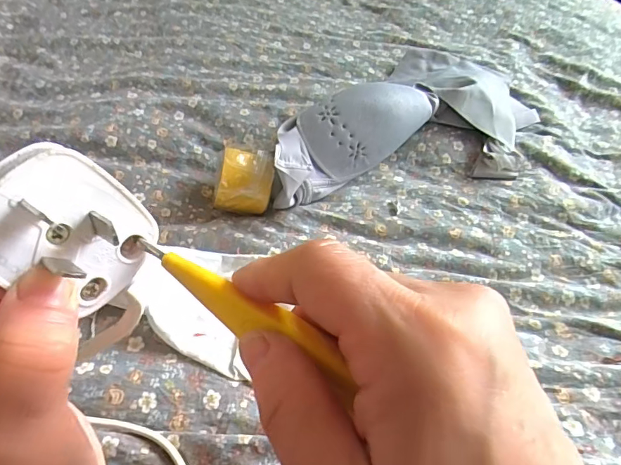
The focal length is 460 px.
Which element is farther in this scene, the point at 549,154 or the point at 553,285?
the point at 549,154

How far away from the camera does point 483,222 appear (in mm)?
439

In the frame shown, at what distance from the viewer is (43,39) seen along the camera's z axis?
2.234 ft

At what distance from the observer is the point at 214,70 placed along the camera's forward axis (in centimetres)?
61.0

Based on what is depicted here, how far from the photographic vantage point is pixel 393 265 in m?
0.409

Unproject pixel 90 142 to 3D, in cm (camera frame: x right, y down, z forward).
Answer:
(-22.9, -9.4, 49.9)

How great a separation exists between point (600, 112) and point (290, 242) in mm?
457

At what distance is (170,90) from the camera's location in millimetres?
573

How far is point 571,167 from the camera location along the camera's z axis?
0.476m

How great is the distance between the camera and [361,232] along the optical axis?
43.5 centimetres

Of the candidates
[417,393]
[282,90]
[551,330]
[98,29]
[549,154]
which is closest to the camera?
[417,393]

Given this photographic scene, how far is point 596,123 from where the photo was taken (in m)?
0.561

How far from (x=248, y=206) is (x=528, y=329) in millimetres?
269

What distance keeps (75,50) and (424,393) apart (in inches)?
28.36

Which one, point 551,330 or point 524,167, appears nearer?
point 551,330

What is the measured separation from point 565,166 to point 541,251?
0.124m

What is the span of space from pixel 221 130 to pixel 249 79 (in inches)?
4.21

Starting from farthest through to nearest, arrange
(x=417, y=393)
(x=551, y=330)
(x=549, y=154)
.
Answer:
(x=549, y=154) → (x=551, y=330) → (x=417, y=393)

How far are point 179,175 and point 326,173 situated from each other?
155 millimetres

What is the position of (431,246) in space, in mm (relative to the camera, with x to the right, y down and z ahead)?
(114, 14, 427)

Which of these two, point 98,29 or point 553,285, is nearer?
point 553,285

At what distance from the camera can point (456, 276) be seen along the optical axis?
395 millimetres

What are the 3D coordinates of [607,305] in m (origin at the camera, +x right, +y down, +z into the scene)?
(0.255, 0.063, 0.380)
